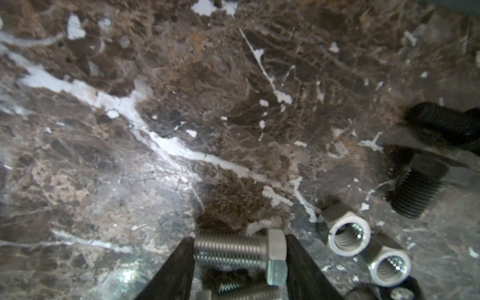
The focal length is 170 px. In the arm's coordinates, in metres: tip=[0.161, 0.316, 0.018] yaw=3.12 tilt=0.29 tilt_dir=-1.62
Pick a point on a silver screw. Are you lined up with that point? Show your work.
Silver screw: pixel (225, 250)
Going straight down, the gripper lands at: (240, 245)
Gap right in the picture ≈ -0.008 m
Gap up in the picture ≈ 0.002 m
Picture right, in the arm's axes = (cos(yaw), sin(yaw)) = (cos(3.12), sin(3.12)) = (-1.000, 0.022)
Picture up, in the arm's axes = (-sin(yaw), cos(yaw)) = (-0.022, -1.000)
Move = gap right * picture right + gap up * picture up = -0.008 * (-1.000, 0.022) + 0.002 * (-0.022, -1.000) = (0.008, -0.002) m
New position = tip + move = (0.161, 0.316) + (0.008, -0.002) = (0.169, 0.314) m
Length of the move = sqrt(0.008^2 + (-0.002)^2) = 0.008 m
Lined up (within 0.02 m)? 0.008 < 0.02, so yes
